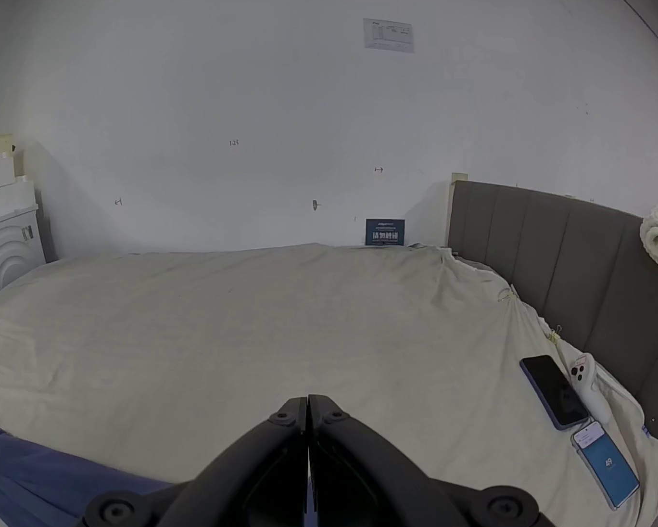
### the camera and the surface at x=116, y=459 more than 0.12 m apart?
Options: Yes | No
Yes

